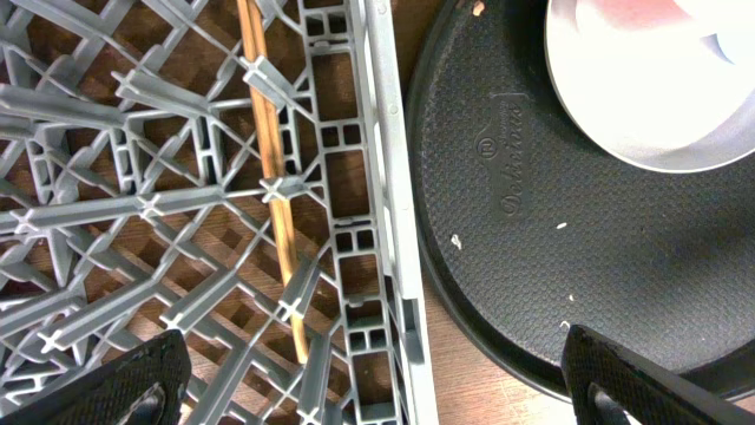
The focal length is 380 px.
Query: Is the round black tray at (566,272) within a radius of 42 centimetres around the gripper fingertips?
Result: yes
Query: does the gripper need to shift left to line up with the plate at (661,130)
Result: no
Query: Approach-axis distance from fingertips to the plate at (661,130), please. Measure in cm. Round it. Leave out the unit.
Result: 19
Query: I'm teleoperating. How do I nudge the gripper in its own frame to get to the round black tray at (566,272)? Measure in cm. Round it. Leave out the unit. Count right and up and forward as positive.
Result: (14, -9, 16)
